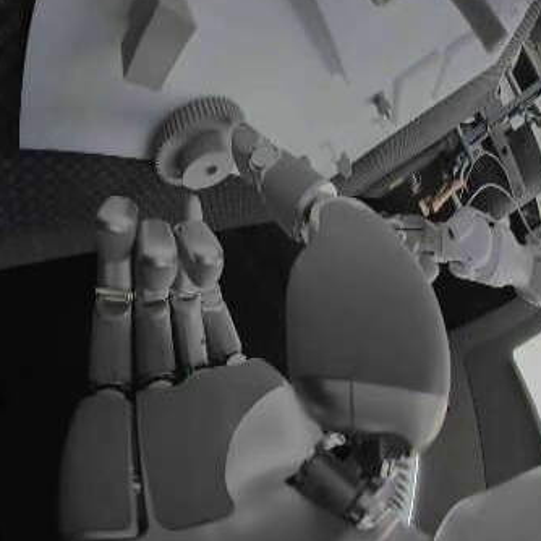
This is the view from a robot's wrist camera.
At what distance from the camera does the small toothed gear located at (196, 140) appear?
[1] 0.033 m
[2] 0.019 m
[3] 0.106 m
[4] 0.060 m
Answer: 3
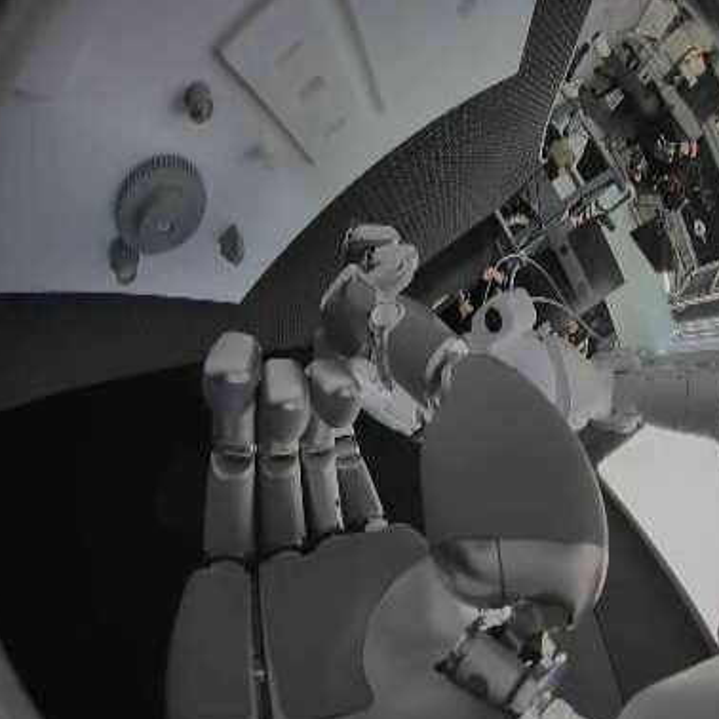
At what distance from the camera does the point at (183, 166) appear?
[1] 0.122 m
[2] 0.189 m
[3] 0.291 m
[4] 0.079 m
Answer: 1
